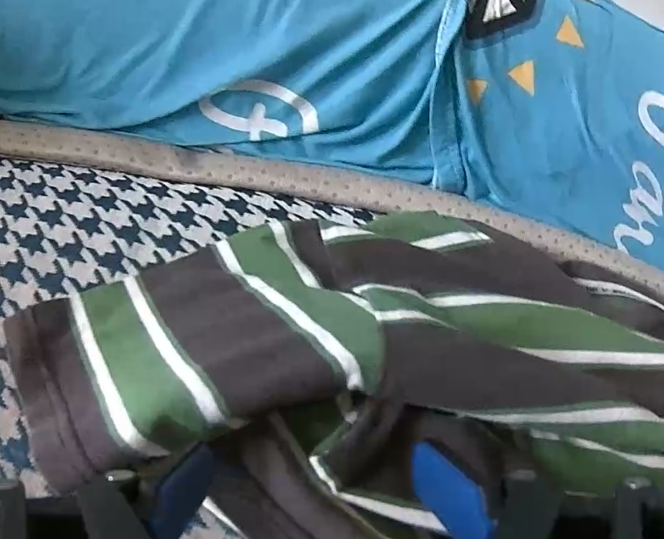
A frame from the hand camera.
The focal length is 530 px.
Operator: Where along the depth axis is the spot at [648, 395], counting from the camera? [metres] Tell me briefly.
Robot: Depth: 0.248 meters.
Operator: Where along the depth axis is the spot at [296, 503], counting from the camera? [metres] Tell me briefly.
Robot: Depth: 0.178 meters.
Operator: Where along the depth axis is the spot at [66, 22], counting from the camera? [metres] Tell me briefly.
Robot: Depth: 0.291 meters.
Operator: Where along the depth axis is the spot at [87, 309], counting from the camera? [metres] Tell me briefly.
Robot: Depth: 0.224 meters.
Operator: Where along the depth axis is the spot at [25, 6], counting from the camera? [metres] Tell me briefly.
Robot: Depth: 0.284 meters.
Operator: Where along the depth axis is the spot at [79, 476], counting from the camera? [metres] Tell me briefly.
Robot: Depth: 0.170 meters.
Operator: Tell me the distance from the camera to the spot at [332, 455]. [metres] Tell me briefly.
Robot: About 0.183 meters.
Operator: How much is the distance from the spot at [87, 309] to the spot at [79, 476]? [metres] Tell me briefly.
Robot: It comes to 0.081 meters.
